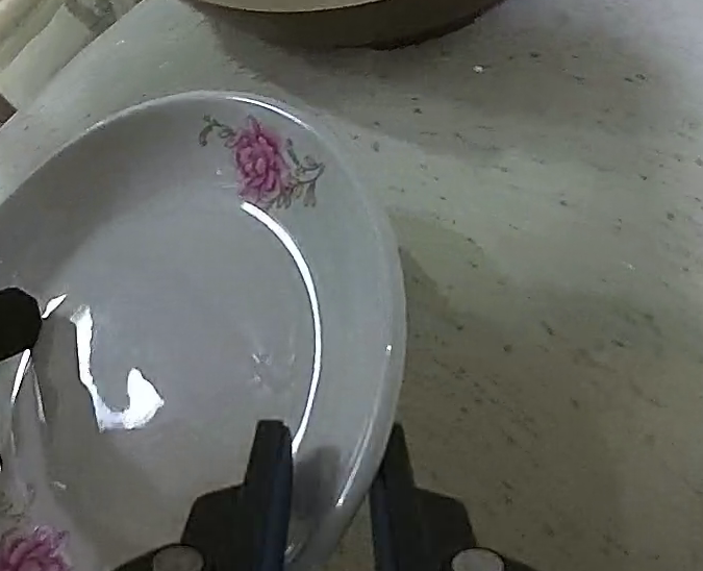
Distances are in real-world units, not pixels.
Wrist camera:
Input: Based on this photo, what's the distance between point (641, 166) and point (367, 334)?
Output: About 12.1 centimeters.
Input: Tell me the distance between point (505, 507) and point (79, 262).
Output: About 13.8 centimeters.
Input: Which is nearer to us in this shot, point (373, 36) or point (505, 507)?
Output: Point (505, 507).
